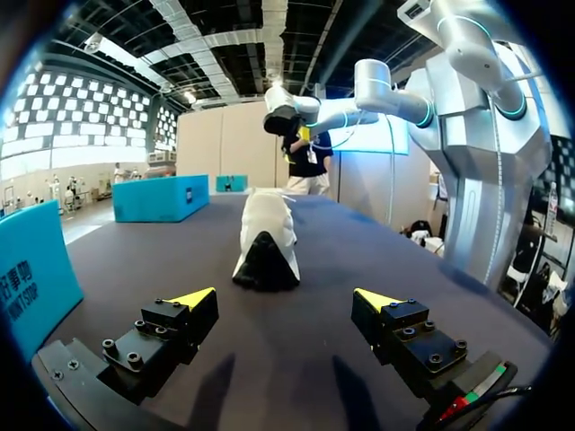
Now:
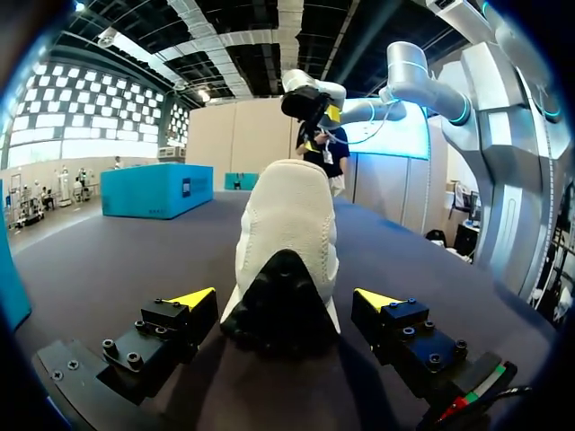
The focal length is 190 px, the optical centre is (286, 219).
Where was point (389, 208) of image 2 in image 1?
[374, 202]
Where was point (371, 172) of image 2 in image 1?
[354, 169]
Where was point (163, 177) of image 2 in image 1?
[171, 187]
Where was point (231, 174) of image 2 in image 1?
[221, 177]
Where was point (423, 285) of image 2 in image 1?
[368, 260]
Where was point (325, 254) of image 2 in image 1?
[283, 235]
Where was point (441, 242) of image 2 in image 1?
[426, 232]
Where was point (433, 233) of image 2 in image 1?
[418, 223]
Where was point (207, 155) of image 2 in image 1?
[197, 160]
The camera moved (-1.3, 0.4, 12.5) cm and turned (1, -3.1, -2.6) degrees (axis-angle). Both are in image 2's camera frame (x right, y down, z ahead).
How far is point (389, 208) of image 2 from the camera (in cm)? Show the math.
In image 1: (374, 202)
Lens distortion: too large to triangulate
Estimated depth ≈ 226.0 cm
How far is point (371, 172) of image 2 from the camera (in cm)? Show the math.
In image 1: (354, 169)
Lens distortion: too large to triangulate
Estimated depth ≈ 218.0 cm
